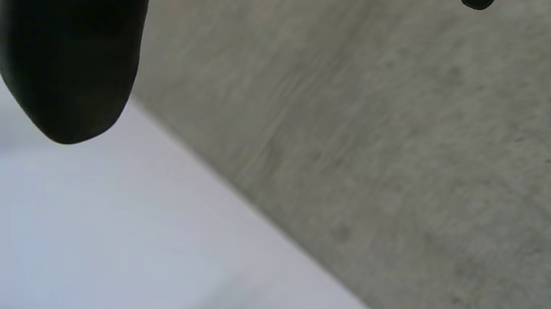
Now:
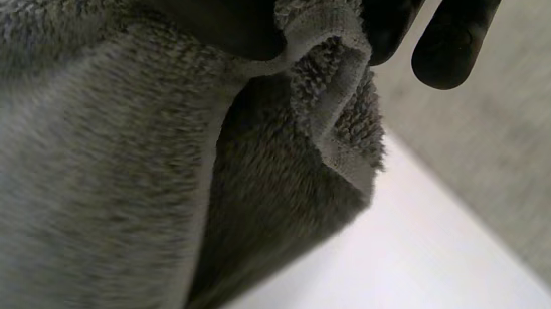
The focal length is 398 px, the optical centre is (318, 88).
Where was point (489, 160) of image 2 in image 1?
[440, 299]
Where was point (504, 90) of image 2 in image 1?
[444, 225]
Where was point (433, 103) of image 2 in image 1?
[378, 244]
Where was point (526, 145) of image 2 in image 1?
[474, 280]
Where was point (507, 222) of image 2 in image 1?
out of view
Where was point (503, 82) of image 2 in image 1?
[442, 217]
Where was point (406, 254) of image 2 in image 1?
out of view
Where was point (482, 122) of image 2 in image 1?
[428, 260]
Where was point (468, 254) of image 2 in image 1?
out of view
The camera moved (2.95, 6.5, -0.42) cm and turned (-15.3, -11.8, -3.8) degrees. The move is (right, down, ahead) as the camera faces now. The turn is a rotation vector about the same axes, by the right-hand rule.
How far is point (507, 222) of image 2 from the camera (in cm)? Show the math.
Match in image 1: out of view, so can't triangulate
Depth by eye ~ 64.6 cm
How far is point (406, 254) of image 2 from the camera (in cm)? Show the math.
Match in image 1: out of view, so can't triangulate
Depth by eye ~ 49.9 cm
